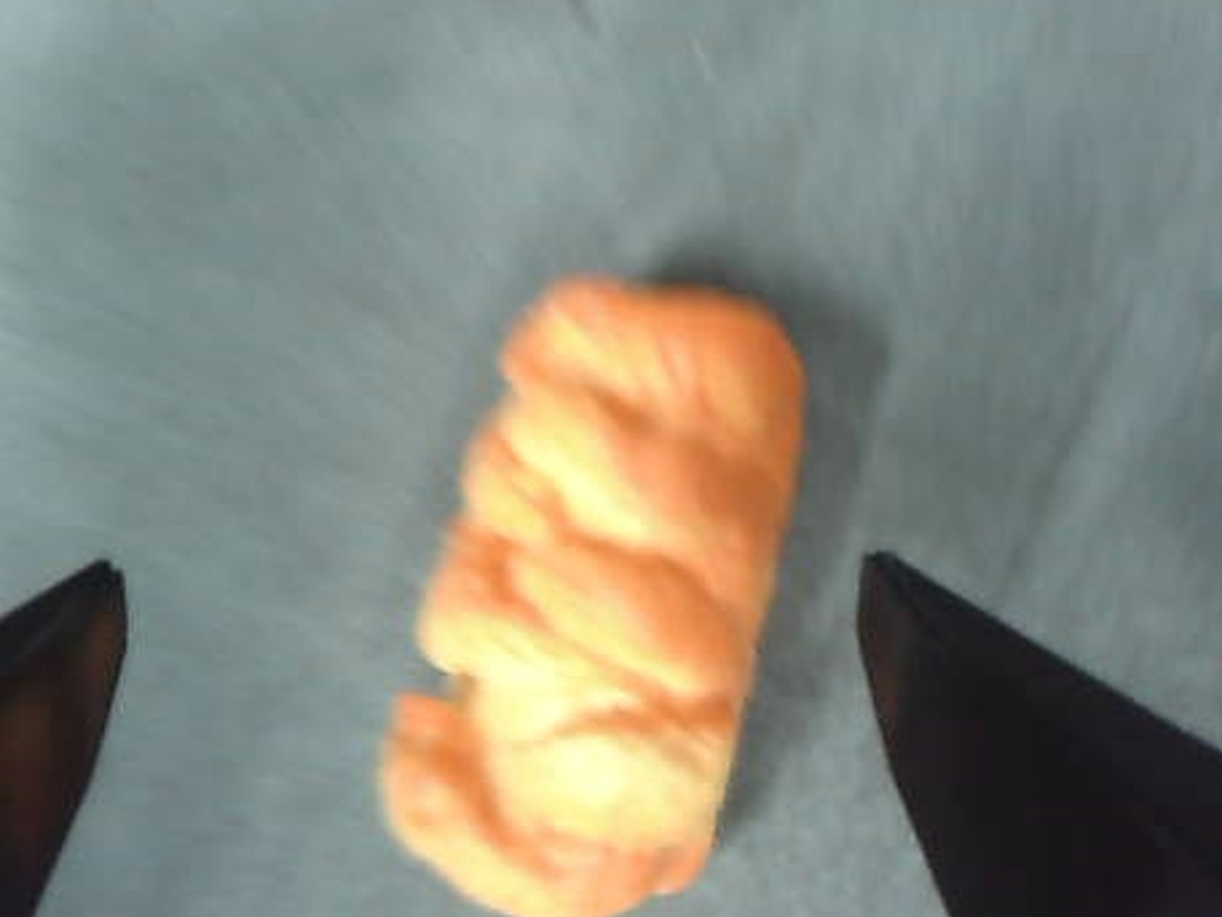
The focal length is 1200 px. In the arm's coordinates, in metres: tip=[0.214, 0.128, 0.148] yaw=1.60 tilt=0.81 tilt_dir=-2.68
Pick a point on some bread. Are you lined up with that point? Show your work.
Bread: at (612, 593)
Where the gripper would land if it went straight down: (692, 652)
Gap right in the picture ~ -0.012 m
Gap up in the picture ~ 0.009 m
Picture right, in the arm's axes = (cos(yaw), sin(yaw)) = (cos(1.60), sin(1.60)) = (-0.029, 1.000)
Picture up, in the arm's axes = (-sin(yaw), cos(yaw)) = (-1.000, -0.029)
Move = gap right * picture right + gap up * picture up = -0.012 * (-0.029, 1.000) + 0.009 * (-1.000, -0.029) = (-0.009, -0.012) m
New position = tip + move = (0.214, 0.128) + (-0.009, -0.012) = (0.205, 0.116) m
Distance to move = sqrt((-0.009)**2 + (-0.012)**2) = 0.015 m
Lined up (within 0.02 m)? 0.015 < 0.02, so yes
